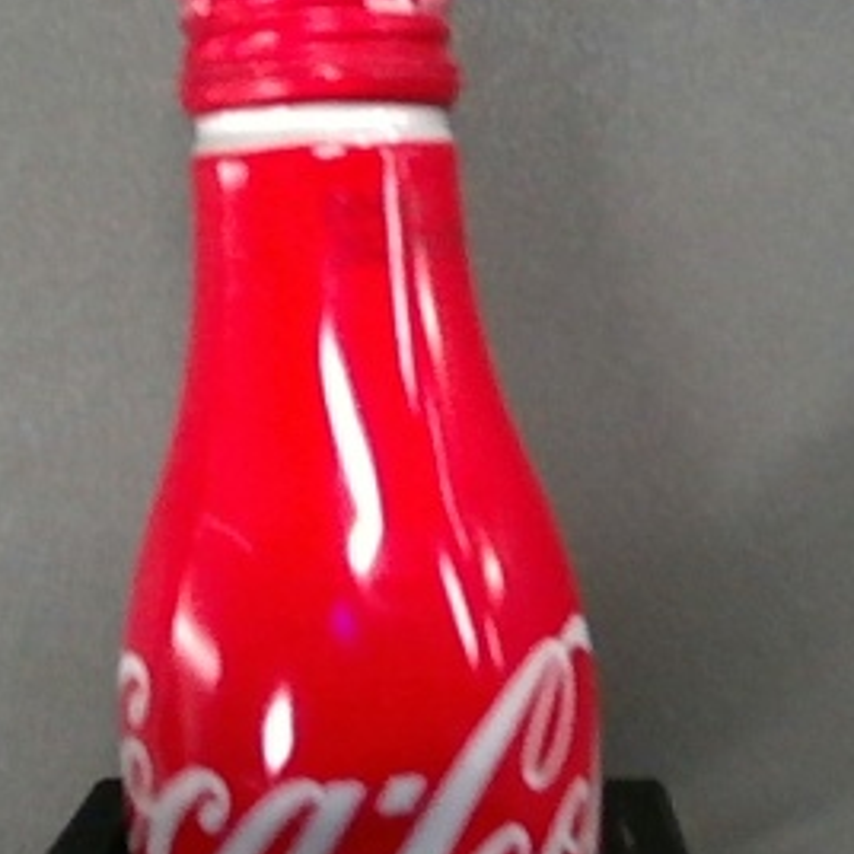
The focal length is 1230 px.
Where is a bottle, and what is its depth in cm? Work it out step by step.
Position in the image: (358, 680)
Endpoints: (141, 557), (558, 540)
Span in pixels = √((558 - 141)² + (557 - 540)²) = 417 px
Real span ≈ 4.2 cm
Distance = focal length · real span / span in pixels = 1230 · 4.2 / 417 = 12.4 cm
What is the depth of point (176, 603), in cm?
11.8
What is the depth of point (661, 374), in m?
0.152
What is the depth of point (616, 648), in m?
0.158
